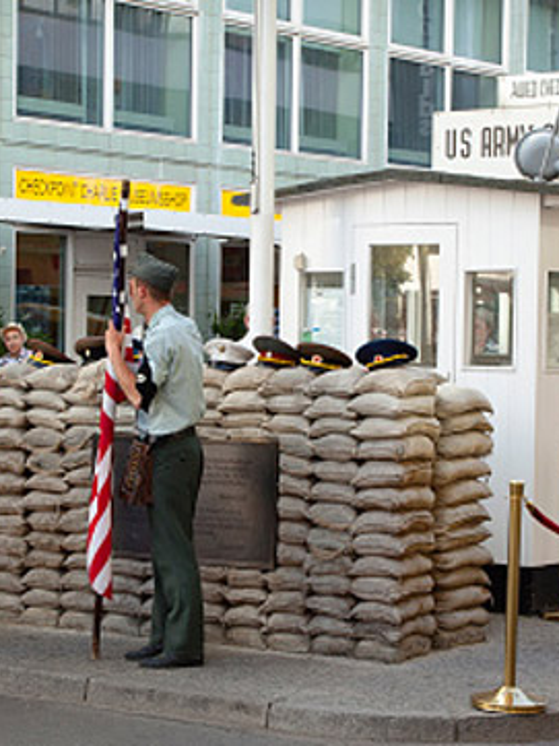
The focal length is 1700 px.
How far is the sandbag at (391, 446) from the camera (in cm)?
854.7
